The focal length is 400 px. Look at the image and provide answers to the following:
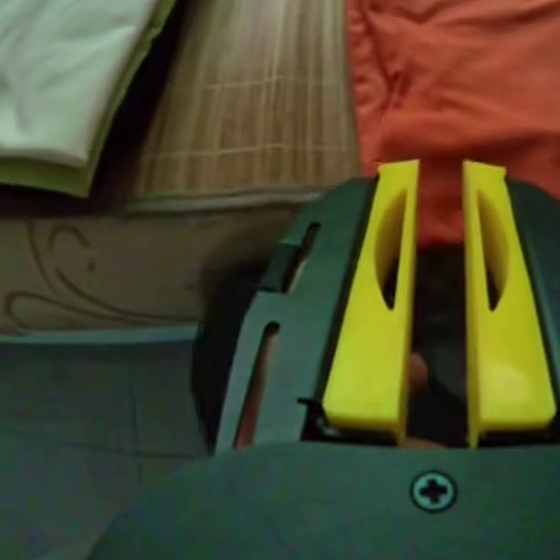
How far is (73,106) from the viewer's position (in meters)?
0.344

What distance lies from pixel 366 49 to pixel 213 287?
1.005 ft

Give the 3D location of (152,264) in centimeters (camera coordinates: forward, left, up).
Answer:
(43.1, 13.3, 1.1)

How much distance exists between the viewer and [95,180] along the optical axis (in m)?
0.405

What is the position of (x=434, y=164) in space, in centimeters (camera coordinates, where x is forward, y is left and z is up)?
(33.6, -13.7, 10.3)

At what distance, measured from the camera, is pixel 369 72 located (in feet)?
1.238

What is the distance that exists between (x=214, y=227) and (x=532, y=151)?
12.57 inches

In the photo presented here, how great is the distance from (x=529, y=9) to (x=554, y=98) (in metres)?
0.160

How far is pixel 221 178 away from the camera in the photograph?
384 millimetres

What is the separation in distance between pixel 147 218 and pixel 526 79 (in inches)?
16.93

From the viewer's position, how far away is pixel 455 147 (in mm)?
335

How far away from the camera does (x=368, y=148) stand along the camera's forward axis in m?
0.356

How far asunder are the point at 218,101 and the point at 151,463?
0.984m

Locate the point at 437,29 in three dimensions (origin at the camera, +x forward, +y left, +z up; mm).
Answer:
(384, -169, 291)

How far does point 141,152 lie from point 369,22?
291 mm

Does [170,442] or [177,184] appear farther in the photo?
[170,442]

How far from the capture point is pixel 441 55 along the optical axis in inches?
14.56

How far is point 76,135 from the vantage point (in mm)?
336

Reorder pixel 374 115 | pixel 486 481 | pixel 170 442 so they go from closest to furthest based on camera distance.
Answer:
pixel 486 481 < pixel 374 115 < pixel 170 442

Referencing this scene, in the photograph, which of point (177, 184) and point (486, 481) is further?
point (177, 184)

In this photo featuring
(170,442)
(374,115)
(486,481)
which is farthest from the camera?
(170,442)

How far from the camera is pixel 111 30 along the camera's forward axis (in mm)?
365

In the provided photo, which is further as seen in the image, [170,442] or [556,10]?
[170,442]
